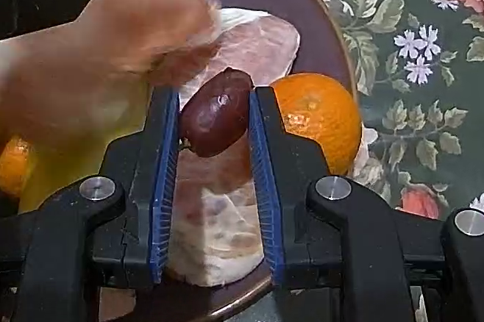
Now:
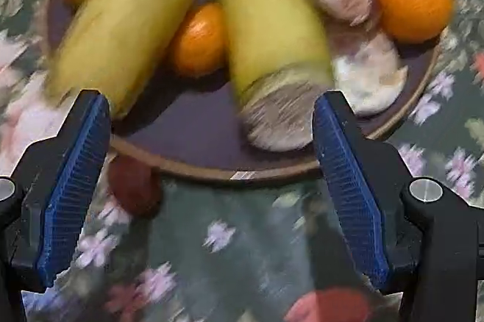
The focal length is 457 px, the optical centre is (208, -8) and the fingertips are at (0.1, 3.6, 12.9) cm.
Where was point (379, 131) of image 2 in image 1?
[229, 307]
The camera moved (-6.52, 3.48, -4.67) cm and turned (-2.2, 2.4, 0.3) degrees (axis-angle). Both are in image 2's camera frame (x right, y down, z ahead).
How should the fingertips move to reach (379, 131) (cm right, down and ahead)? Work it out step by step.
In image 1: (229, 307)
Lens distortion: too large to triangulate
Depth by eye ≈ 15.6 cm
Right of the camera ≈ 6.4 cm
Down from the camera ≈ 5.2 cm
From the fingertips = (right, down, depth) - fingertips = (6.4, 5.2, 15.6) - (0.1, 3.6, 12.9) = (6.3, 1.6, 2.7) cm
Would the fingertips close on that exact spot? no
